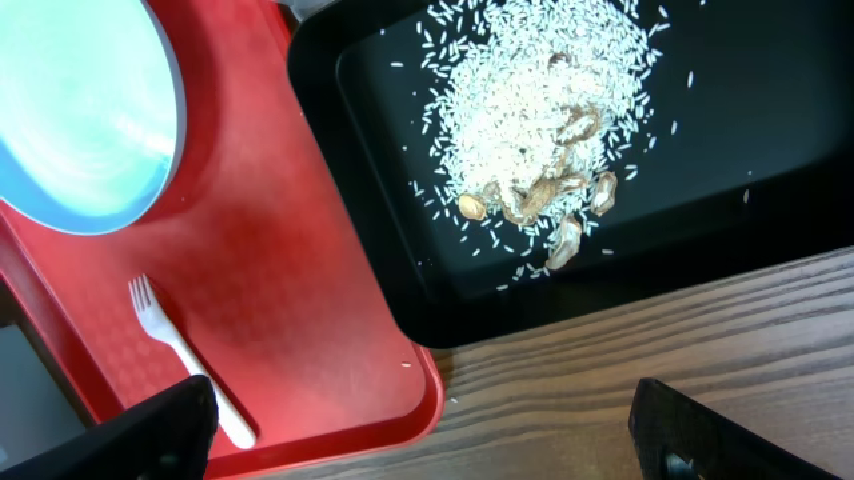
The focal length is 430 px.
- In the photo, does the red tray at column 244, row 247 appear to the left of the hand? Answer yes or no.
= yes
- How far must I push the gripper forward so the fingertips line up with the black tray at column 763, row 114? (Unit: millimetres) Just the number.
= 149
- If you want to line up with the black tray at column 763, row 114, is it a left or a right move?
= right
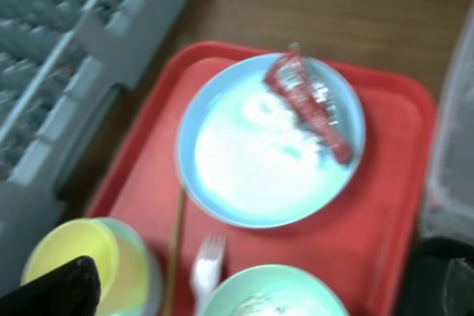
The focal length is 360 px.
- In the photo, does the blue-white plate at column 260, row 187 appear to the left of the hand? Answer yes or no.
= yes
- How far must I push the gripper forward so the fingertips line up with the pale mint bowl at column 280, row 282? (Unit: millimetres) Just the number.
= 139
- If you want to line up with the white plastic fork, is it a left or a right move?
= left
